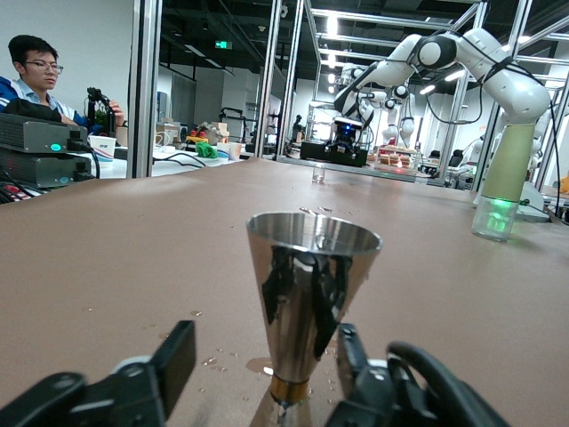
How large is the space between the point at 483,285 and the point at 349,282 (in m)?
0.41

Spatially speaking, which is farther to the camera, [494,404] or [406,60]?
[406,60]

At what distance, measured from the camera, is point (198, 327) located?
0.26 meters

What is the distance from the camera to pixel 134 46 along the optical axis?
0.68 metres

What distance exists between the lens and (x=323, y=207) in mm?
795

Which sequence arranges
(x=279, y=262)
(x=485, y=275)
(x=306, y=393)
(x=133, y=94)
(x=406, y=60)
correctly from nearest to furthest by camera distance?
(x=279, y=262) → (x=306, y=393) → (x=485, y=275) → (x=133, y=94) → (x=406, y=60)

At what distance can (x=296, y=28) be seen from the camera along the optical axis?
2.36 meters

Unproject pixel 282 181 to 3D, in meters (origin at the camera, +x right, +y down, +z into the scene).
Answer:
(-0.017, -0.118, 1.144)

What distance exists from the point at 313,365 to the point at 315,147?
2.42 m

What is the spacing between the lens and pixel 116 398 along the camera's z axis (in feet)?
0.32

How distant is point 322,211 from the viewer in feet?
2.45

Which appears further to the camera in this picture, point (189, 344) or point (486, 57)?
point (486, 57)

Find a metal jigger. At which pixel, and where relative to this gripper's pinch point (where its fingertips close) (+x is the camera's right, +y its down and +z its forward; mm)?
(307, 294), offset (16, -39, -59)

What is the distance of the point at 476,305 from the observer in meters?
0.37

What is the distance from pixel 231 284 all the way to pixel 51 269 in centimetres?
16.7

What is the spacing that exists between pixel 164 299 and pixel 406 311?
225mm

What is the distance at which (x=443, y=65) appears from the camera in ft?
3.66

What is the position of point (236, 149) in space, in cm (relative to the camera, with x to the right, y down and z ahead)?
(-26.7, -35.2, 179.9)
